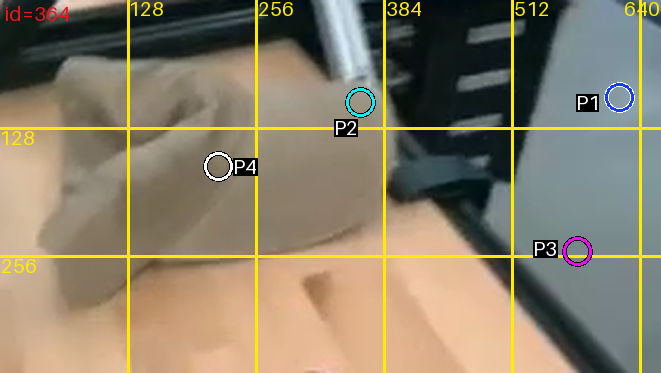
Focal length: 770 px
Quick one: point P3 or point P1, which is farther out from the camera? Point P1 lies farther out.
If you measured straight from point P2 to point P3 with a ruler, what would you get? 1.45 m
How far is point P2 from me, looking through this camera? The depth is 0.43 m.
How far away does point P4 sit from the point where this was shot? 0.39 m, roughly.
